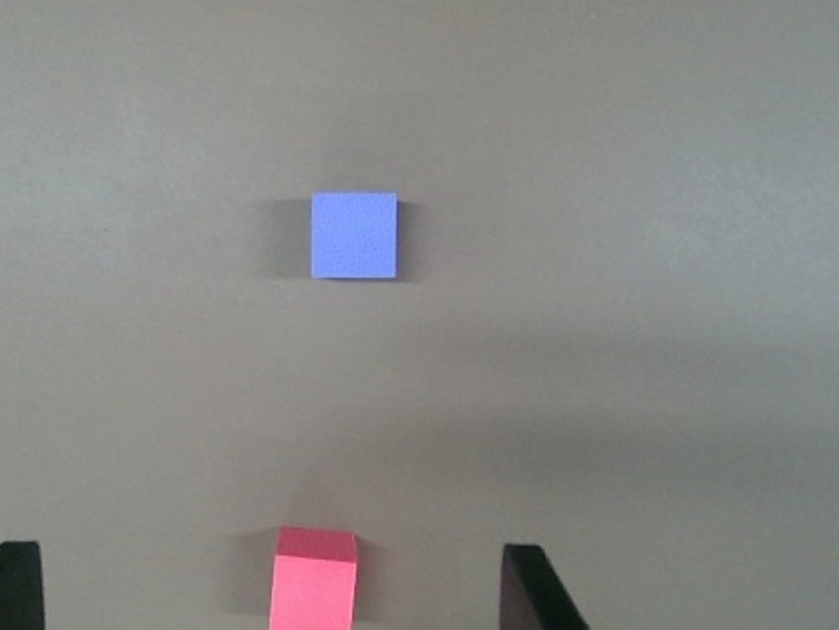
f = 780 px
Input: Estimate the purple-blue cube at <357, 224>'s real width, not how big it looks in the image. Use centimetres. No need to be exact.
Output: about 6 cm
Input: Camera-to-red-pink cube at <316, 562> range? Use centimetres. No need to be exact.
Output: about 57 cm
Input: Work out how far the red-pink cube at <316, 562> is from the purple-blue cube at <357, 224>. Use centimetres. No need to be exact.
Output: about 25 cm
